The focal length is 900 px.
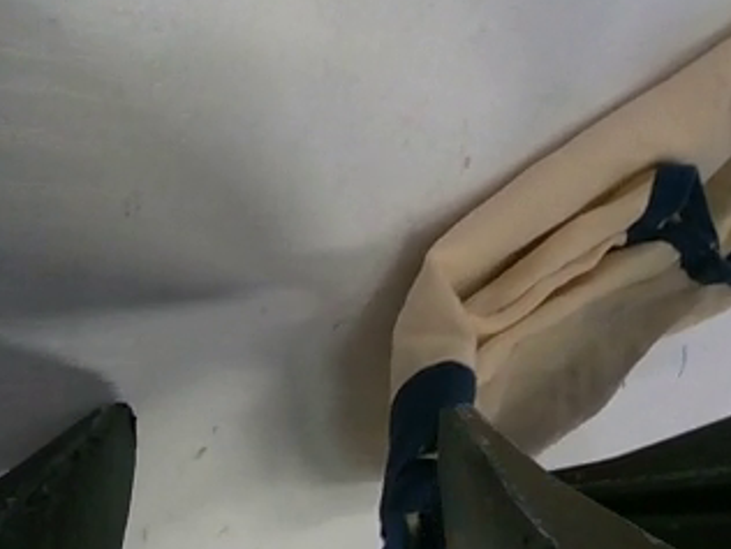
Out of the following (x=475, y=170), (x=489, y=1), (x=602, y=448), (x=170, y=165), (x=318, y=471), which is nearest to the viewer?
(x=170, y=165)

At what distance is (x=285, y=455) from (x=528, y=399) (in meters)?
0.058

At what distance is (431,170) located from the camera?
0.551 ft

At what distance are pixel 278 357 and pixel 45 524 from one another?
0.077m

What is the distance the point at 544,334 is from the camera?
205mm

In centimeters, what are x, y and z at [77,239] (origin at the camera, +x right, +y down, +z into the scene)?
(-4.0, -0.5, 12.3)

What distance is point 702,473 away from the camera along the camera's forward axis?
169mm

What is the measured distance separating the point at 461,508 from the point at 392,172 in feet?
0.202

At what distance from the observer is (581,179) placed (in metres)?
0.191

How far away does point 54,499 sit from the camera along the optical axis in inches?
4.02

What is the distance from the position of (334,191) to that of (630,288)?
0.305ft

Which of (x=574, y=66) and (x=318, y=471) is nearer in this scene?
(x=574, y=66)

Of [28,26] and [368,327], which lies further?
[368,327]

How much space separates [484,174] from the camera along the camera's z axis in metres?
0.181

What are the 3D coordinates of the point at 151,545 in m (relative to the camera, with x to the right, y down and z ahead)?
(-0.043, 0.054, 0.180)

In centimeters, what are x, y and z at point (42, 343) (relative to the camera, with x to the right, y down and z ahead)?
(-4.7, 1.0, 13.0)

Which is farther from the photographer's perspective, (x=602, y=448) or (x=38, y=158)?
(x=602, y=448)

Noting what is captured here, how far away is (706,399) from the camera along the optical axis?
1.351 ft

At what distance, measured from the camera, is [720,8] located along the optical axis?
20.4 cm

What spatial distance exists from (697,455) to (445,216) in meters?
0.066

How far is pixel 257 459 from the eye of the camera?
7.39 inches

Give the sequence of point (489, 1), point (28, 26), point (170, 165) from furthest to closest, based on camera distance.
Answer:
point (489, 1) > point (170, 165) > point (28, 26)

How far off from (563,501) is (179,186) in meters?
0.068
